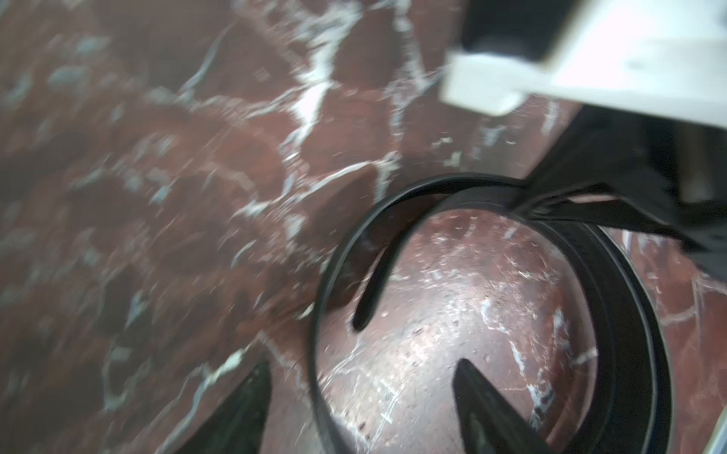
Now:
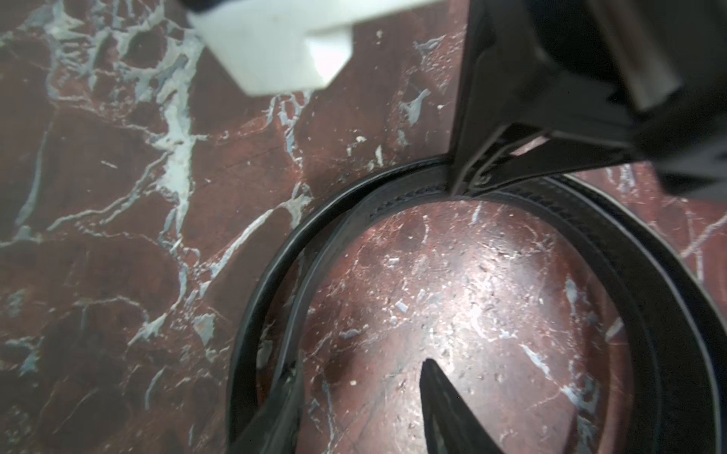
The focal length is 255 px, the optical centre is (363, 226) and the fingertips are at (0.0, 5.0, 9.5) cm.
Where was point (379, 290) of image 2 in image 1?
[423, 256]
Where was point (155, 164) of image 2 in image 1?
[295, 90]
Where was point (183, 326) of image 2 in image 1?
[277, 218]
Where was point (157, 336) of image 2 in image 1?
[256, 217]
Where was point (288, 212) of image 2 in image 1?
[377, 170]
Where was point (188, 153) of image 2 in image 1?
[321, 93]
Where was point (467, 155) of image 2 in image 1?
[546, 189]
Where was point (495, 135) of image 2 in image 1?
[583, 184]
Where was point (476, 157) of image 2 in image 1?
[555, 193]
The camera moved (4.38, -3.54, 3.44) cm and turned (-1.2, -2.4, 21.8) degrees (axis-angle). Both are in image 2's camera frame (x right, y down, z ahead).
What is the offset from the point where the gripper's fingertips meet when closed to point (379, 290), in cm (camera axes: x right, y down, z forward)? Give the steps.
Same point in image 1: (423, 256)
Lens distortion: small
Without the rotation = (423, 256) rotated by (1.2, 2.4, -21.8) degrees = (440, 224)
Disparity in y = 224 − 290 = -66 px
Pixels from centre = 224 − 226 = -2 px
Depth = (focal length × move down − pixels from centre × move ahead) / disparity = (255 × (-3.54) − (-2) × 3.44) / (-66) = (-902.7 − (-6.88)) / (-66) = -895.82 / (-66) = 13.6 cm
Right of the camera ≈ 0.8 cm
Down from the camera ≈ 3.2 cm
Offset = (right, down, depth) − fingertips = (0.8, 3.2, 13.6) − (0.0, 5.0, 9.5) = (0.8, -1.8, 4.1) cm
Would the fingertips close on that exact spot? no
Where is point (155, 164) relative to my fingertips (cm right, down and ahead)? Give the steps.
Same point in image 1: (295, 90)
Lens distortion: small
Without the rotation = (295, 90) rotated by (1.2, 2.4, -21.8) degrees = (259, 118)
Disparity in x = 259 − 155 = 104 px
Pixels from centre = 259 − 363 = -104 px
Depth = (focal length × move right − pixels from centre × move ahead) / disparity = (255 × 4.38 − (-104) × 3.44) / 104 = (1116.9 − (-357.76)) / 104 = 1474.66 / 104 = 14.2 cm
Right of the camera ≈ -11.6 cm
Down from the camera ≈ -3.3 cm
Offset = (right, down, depth) − fingertips = (-11.6, -3.3, 14.2) − (0.0, 5.0, 9.5) = (-11.6, -8.3, 4.7) cm
Would the fingertips close on that exact spot? no
